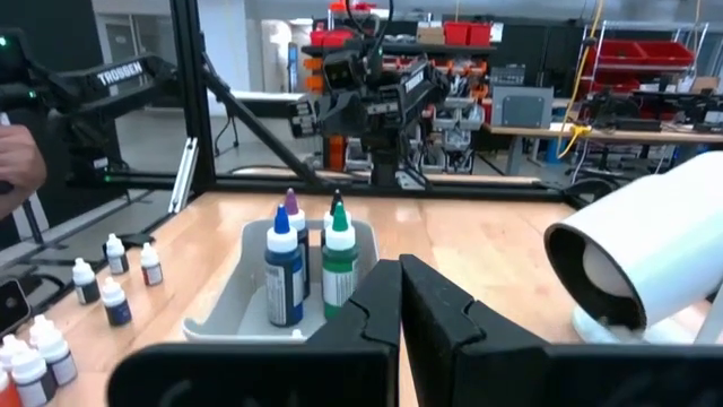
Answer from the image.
Operator: What's the distance between the small blue-capped bottle seen at (285, 267) and the small food coloring bottle seen at (116, 256) in cm?
Robot: 24.2 cm
Operator: Who's closer to the camera, the small food coloring bottle seen at (116, 256) or the small blue-capped bottle seen at (285, 267)?
Robot: The small blue-capped bottle
Operator: Roughly how long would you say the small blue-capped bottle seen at (285, 267) is in cm?
Robot: 11.8 cm
Operator: Is the small blue-capped bottle seen at (285, 267)'s width under 6 cm? (Y/N)
Robot: Y
